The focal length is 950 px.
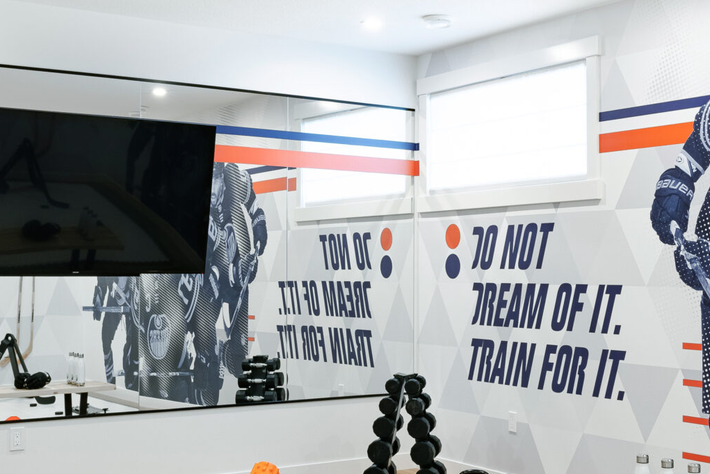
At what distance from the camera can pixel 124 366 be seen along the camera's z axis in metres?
5.61

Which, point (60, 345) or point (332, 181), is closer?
point (60, 345)

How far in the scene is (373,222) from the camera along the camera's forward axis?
263 inches

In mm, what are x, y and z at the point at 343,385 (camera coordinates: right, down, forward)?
(-77, 1023, 6474)

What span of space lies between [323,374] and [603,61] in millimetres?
2662

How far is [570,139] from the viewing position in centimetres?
575

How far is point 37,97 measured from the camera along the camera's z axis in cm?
545

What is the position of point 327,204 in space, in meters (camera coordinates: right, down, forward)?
(-0.18, -0.22, 6.49)

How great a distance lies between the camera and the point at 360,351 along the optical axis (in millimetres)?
6554

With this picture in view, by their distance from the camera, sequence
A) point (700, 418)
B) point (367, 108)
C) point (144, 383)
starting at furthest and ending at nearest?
point (367, 108) → point (144, 383) → point (700, 418)

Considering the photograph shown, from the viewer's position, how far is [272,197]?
6.24m

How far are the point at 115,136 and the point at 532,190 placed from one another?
2503mm

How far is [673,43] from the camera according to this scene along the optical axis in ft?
16.9

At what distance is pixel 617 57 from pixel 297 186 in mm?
2187

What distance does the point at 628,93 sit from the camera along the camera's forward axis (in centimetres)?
538

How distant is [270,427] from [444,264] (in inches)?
64.0

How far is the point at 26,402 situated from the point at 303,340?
70.7 inches

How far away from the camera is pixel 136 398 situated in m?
5.68

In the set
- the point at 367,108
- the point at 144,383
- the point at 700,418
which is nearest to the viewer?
the point at 700,418

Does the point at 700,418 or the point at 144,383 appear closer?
the point at 700,418

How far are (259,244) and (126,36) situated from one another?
1.48 meters

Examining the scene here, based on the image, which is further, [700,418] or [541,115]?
[541,115]

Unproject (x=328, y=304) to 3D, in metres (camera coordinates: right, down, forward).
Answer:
(-0.18, 0.46, 6.42)
